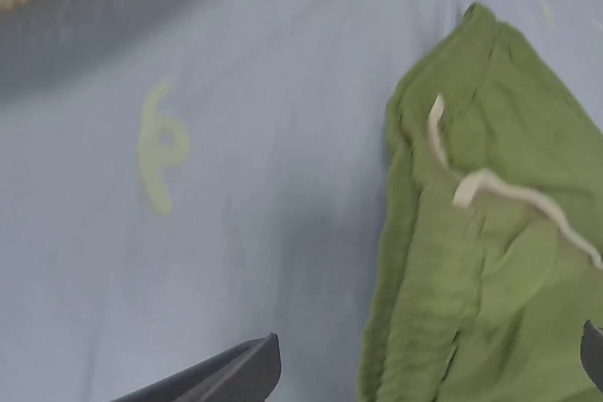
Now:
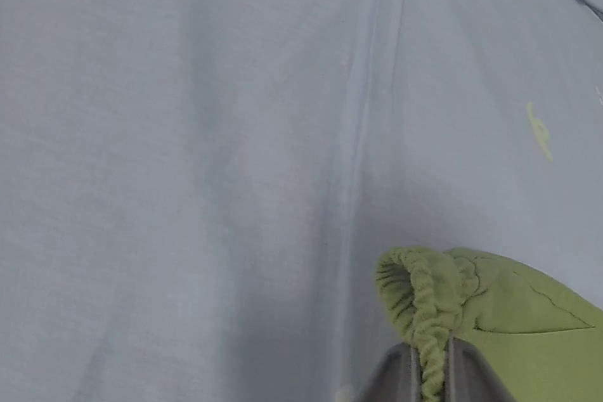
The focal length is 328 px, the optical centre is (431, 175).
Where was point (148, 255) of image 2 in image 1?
out of view
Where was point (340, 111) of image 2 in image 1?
out of view
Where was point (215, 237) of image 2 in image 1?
out of view
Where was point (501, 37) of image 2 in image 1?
out of view
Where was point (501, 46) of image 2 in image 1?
out of view
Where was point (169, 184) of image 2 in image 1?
out of view
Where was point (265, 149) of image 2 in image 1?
out of view
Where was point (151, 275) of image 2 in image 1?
out of view
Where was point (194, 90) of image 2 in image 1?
out of view
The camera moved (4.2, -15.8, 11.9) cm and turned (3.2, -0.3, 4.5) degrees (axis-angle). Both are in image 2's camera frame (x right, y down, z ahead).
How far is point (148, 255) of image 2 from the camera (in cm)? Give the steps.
Match in image 1: out of view, so can't triangulate
Estimated depth ~ 8.8 cm
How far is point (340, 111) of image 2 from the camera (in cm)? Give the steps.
Match in image 1: out of view, so can't triangulate
Estimated depth ~ 15.4 cm
